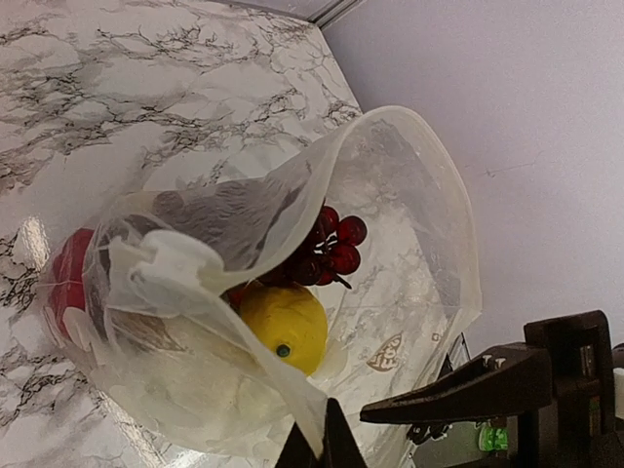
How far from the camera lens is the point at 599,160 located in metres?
0.412

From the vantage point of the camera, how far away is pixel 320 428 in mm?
74

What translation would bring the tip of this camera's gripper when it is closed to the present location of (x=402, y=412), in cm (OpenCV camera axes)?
(3.2, 1.5, 2.2)

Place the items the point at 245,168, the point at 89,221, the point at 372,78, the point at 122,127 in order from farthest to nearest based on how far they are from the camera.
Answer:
the point at 372,78, the point at 245,168, the point at 122,127, the point at 89,221

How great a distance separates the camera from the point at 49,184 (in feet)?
0.691

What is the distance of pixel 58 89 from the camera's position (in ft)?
0.733

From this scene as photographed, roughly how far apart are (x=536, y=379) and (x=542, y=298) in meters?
0.600

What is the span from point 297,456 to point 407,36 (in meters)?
0.677

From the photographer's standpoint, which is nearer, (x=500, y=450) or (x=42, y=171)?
(x=42, y=171)

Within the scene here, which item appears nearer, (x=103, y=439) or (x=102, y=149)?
(x=103, y=439)

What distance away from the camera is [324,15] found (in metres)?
0.592

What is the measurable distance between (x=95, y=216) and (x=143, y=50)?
0.210 metres

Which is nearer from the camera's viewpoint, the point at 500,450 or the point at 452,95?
the point at 452,95

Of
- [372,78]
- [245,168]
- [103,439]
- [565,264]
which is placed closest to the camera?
[103,439]

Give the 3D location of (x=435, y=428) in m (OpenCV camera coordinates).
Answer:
(0.220, 0.351, 0.521)

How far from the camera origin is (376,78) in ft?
2.000

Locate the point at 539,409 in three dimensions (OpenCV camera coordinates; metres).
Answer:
(0.086, 0.065, 0.096)

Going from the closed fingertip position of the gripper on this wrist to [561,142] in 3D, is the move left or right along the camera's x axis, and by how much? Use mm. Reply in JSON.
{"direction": "right", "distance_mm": 422}

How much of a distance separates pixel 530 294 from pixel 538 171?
249mm

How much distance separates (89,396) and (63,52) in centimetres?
32.7

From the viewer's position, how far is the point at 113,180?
25.6cm

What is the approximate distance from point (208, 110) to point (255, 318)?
0.279 m

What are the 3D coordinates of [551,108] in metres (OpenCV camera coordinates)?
(0.403, -0.228, 0.438)

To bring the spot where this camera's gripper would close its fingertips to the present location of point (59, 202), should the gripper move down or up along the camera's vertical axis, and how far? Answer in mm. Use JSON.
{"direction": "up", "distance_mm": 85}

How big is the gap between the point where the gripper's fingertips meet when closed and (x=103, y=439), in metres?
0.226

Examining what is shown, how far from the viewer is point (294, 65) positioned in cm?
49.7

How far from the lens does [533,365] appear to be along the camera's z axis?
9.3cm
